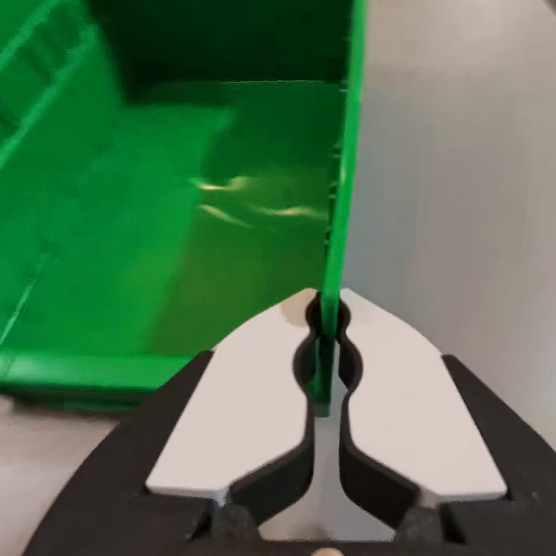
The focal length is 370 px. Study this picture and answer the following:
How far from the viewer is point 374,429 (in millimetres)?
71

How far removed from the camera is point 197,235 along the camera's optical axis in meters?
0.255

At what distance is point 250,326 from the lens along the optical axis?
108 millimetres

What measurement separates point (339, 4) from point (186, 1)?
0.109 meters

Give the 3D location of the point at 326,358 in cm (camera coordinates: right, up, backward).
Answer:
(1.8, -2.9, -12.5)

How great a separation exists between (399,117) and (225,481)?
29.6cm

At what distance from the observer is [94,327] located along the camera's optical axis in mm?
229

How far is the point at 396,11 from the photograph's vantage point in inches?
14.80

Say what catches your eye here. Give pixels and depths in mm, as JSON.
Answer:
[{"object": "grey table", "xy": [511, 206], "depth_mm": 227}]

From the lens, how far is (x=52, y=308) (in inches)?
9.47

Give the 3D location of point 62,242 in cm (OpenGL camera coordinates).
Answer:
(-13.5, 1.9, -26.8)

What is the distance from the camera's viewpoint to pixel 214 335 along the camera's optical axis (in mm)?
213

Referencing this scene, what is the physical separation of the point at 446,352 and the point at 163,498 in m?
0.162

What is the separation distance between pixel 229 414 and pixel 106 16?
339 millimetres

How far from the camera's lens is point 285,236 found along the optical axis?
0.795ft
